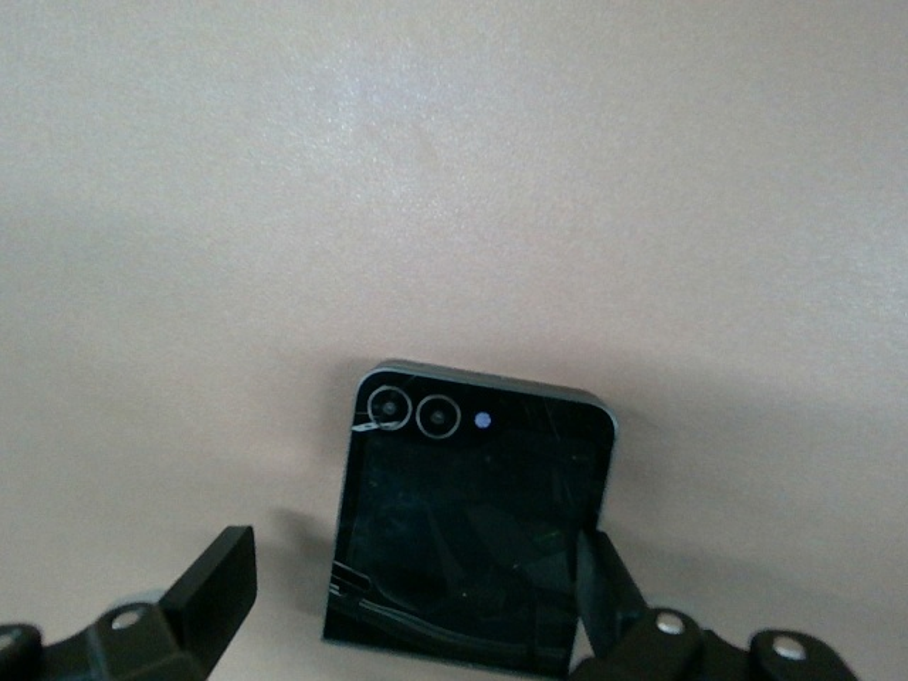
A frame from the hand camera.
Q1. Sideways distance, fingertips to the black phone @ column 468, row 532?
A1. right 14 mm

Q2. Homework: in the wrist camera image, how far above or below the gripper axis is the black phone @ column 468, row 532?
A2. up 9 mm

